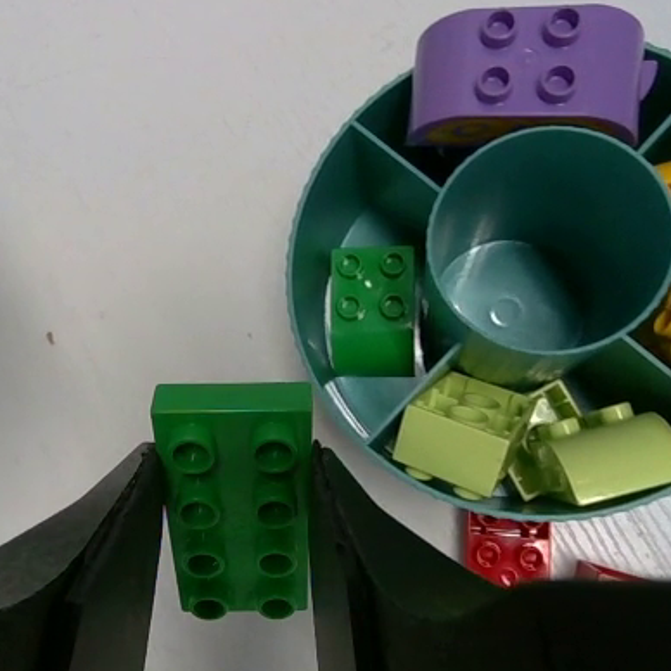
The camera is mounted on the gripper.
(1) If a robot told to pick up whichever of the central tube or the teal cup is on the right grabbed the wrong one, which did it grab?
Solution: the teal cup
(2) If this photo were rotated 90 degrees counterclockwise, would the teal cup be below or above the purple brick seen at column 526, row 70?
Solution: below
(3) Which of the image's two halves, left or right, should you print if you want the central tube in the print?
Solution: right
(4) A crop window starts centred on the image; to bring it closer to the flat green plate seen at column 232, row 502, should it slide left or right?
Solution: left
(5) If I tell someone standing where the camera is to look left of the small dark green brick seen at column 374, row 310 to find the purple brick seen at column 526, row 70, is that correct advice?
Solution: no
